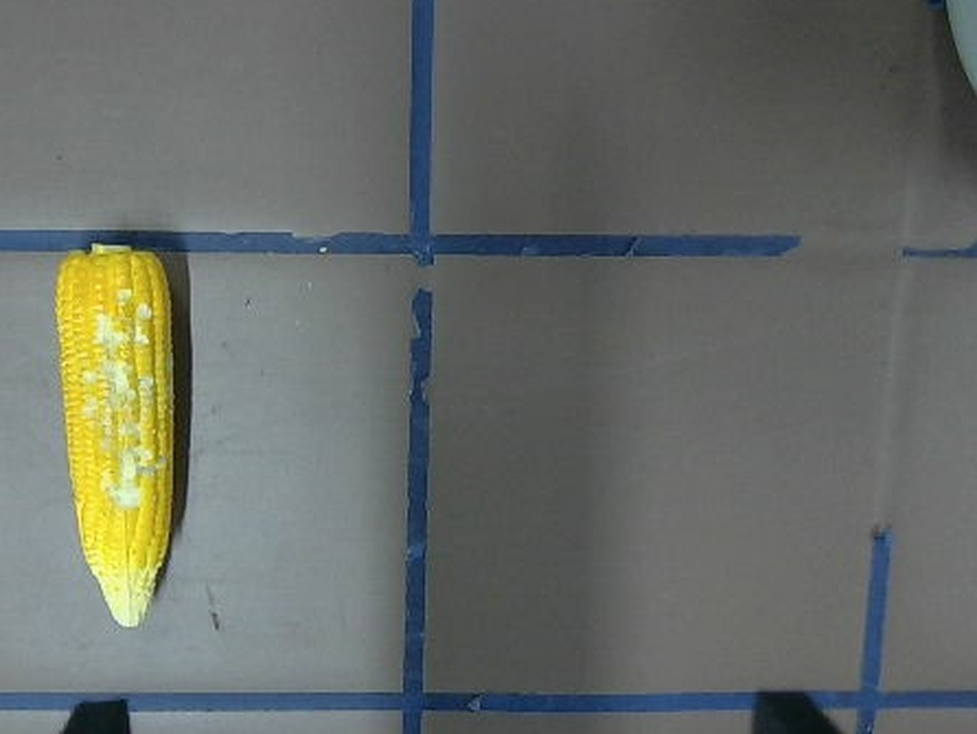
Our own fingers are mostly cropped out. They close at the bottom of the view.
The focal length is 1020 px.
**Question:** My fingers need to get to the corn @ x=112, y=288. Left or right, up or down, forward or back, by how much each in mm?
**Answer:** left by 121 mm, up by 55 mm and forward by 294 mm

